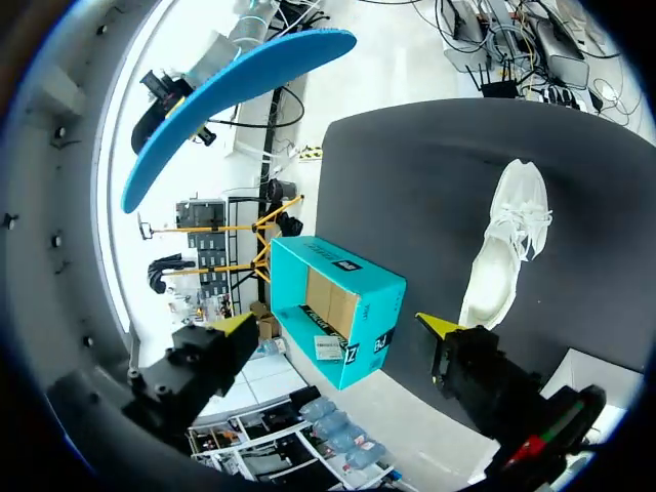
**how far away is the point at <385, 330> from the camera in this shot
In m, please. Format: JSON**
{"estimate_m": 0.47}

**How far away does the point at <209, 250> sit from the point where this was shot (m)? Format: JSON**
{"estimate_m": 2.40}

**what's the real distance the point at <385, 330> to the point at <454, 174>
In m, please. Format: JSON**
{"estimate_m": 0.37}

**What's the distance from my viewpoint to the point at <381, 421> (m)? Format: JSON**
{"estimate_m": 1.51}

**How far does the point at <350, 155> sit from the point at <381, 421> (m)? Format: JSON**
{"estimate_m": 2.25}

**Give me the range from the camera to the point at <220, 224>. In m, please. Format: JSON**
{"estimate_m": 2.38}

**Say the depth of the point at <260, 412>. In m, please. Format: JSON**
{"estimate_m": 1.97}

